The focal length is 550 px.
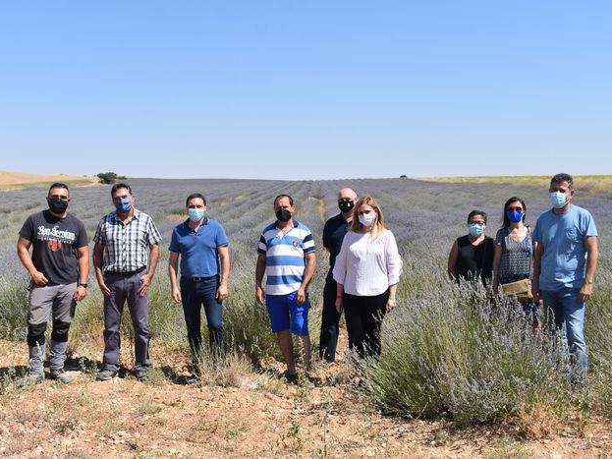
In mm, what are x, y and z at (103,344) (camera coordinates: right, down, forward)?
(-2102, 1194, 5737)

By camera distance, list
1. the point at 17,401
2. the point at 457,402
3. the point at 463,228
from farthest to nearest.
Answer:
the point at 463,228
the point at 17,401
the point at 457,402

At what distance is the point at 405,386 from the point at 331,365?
136cm

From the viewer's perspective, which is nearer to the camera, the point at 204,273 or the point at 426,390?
the point at 426,390

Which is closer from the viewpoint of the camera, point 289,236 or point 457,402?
point 457,402

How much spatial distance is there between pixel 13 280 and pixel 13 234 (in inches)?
357

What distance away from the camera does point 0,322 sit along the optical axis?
18.5 feet

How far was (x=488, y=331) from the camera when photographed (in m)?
3.83

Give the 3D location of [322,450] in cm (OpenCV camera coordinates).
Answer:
(10, 133, 334)

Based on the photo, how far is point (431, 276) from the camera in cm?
685

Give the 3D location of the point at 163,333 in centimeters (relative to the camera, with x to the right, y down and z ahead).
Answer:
(-148, 108, 573)

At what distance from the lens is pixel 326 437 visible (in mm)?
3518

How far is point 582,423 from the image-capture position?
11.0ft

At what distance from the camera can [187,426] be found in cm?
373

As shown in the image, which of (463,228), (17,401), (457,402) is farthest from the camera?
(463,228)

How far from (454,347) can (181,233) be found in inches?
93.3

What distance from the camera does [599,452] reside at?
3053 millimetres

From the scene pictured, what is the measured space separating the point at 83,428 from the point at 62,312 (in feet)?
3.97

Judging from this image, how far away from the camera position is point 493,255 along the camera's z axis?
4756mm

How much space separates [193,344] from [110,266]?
958 mm

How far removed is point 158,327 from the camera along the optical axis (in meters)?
5.81

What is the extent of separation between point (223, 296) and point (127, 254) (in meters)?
0.87
